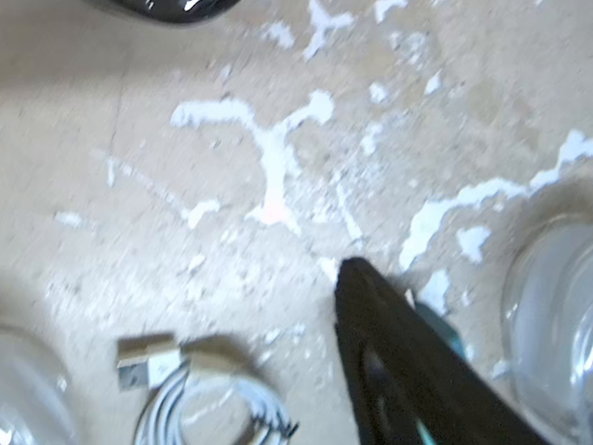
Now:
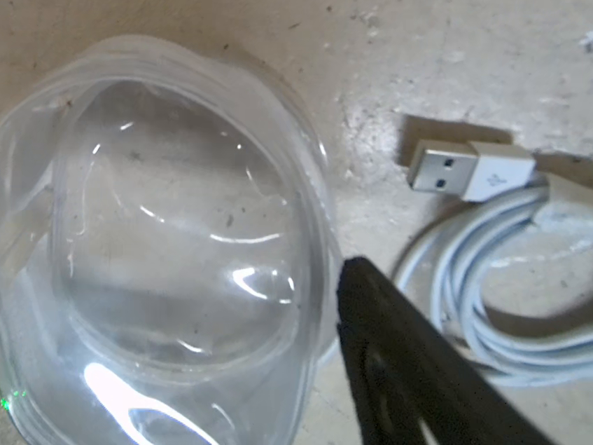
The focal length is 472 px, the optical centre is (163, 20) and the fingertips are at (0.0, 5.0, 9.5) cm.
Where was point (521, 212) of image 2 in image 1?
[179, 386]
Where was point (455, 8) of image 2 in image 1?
[118, 269]
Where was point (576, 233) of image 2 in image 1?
[213, 389]
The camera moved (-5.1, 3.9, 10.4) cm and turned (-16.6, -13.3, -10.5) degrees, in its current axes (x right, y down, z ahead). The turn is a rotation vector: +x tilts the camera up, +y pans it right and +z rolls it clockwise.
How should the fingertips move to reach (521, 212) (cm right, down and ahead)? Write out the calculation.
Match in image 1: (179, 386)
Lens distortion: small
Without the rotation = (179, 386) rotated by (16.6, 13.3, 10.5) degrees = (233, 214)
Shift in x = 233 - 521 = -288 px
Pixels from centre = 233 - 163 = 70 px
Depth = (focal length * move right - pixels from centre * move ahead) / shift = (472 * (-5.1) - 70 * 10.4) / (-288) = (-2407.2 - 728) / (-288) = -3135.2 / (-288) = 10.9 cm
Right of the camera ≈ 8.3 cm
Down from the camera ≈ 4.2 cm
Offset = (right, down, depth) - fingertips = (8.3, 4.2, 10.9) - (0.0, 5.0, 9.5) = (8.3, -0.8, 1.4) cm
Between the fingers? no
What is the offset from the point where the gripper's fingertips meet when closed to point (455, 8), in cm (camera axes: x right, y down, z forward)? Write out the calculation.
Match in image 1: (118, 269)
Lens distortion: small
Without the rotation = (118, 269) rotated by (16.6, 13.3, 10.5) degrees = (199, 112)
Shift in x = 199 - 455 = -256 px
Pixels from centre = 199 - 163 = 36 px
Depth = (focal length * move right - pixels from centre * move ahead) / shift = (472 * (-5.1) - 36 * 10.4) / (-256) = (-2407.2 - 374.4) / (-256) = -2781.6 / (-256) = 10.9 cm
Right of the camera = (x - centre x) * depth / focal length = (455 - 163) * 10.9 / 472 = 6.7 cm
Down from the camera = (y - centre y) * depth / focal length = (8 - 20) * 10.9 / 472 = -0.3 cm
Offset = (right, down, depth) - fingertips = (6.7, -0.3, 10.9) - (0.0, 5.0, 9.5) = (6.7, -5.3, 1.4) cm
Between the fingers? no
